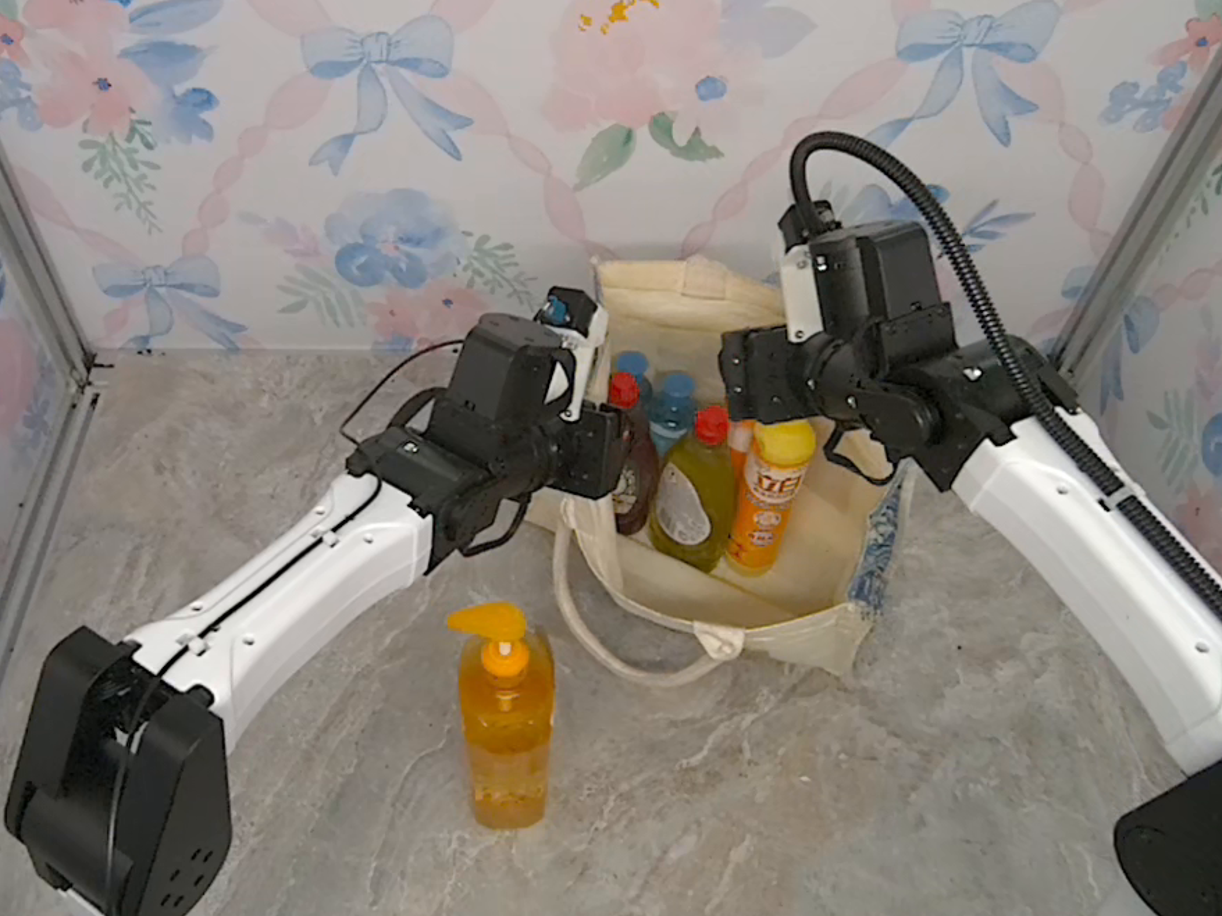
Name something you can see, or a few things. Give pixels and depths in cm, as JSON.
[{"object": "blue bottle at back", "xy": [669, 412], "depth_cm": 100.7}, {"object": "yellow-green red cap bottle", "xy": [694, 501], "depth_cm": 96.3}]
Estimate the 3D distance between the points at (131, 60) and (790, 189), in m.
0.661
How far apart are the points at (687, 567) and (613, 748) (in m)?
0.197
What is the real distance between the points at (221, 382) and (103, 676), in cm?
78.5
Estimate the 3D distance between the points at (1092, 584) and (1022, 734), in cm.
50.2
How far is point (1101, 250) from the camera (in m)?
1.155
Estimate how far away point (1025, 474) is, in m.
0.526
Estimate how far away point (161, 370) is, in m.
1.232
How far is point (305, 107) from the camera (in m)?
1.025
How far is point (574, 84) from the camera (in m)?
1.004
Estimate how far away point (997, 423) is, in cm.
54.0
